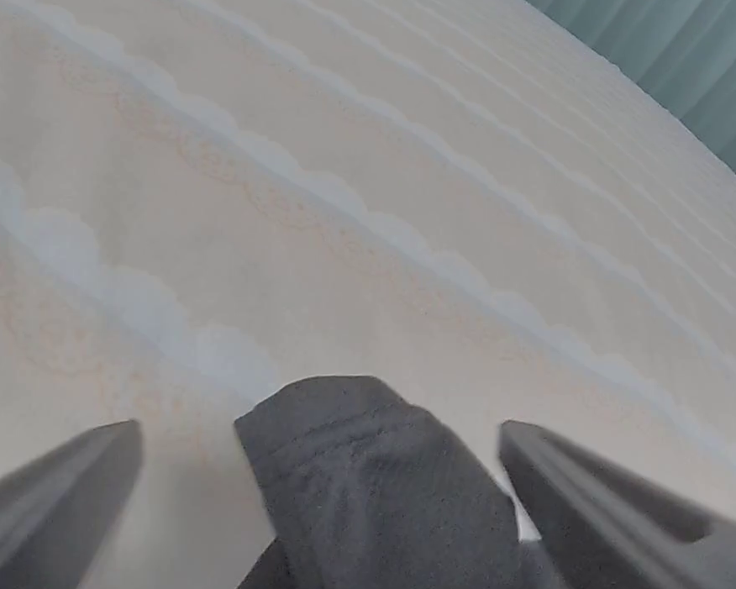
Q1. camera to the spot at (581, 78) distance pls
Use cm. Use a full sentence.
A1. From the viewpoint of this photo, the spot at (581, 78) is 52.3 cm away.

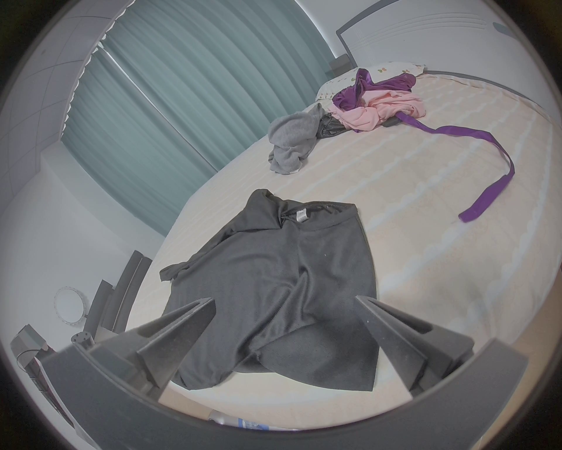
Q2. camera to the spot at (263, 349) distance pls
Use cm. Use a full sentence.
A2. From the viewpoint of this photo, the spot at (263, 349) is 14.4 cm away.

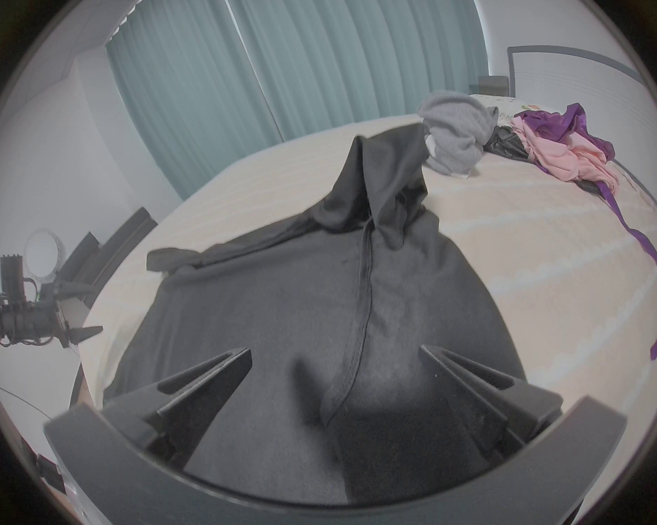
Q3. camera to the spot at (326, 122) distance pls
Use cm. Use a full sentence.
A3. From the viewpoint of this photo, the spot at (326, 122) is 116.9 cm away.

